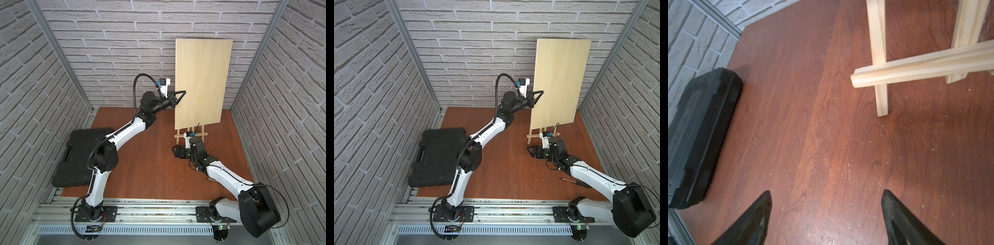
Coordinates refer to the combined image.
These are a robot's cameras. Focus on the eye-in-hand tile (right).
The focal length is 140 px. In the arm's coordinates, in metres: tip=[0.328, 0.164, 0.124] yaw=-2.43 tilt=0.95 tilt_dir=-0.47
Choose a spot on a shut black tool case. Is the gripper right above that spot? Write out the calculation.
Shut black tool case: at (692, 135)
Spot straight below the gripper: (867, 190)
Offset right in the image ≈ -0.426 m
Offset up in the image ≈ 0.110 m
Image right, in the arm's axes = (cos(yaw), sin(yaw)) = (cos(-2.43), sin(-2.43)) = (-0.757, -0.653)
Image up, in the arm's axes = (-sin(yaw), cos(yaw)) = (0.653, -0.757)
Move = offset right × image right + offset up × image up = -0.426 × (-0.757, -0.653) + 0.110 × (0.653, -0.757) = (0.394, 0.195) m
Target = tip + move = (0.328, 0.164) + (0.394, 0.195) = (0.722, 0.359) m
Length of the move = √(0.394² + 0.195²) = 0.440 m
Lined up (within 0.02 m)? 0.440 ≥ 0.02, so no
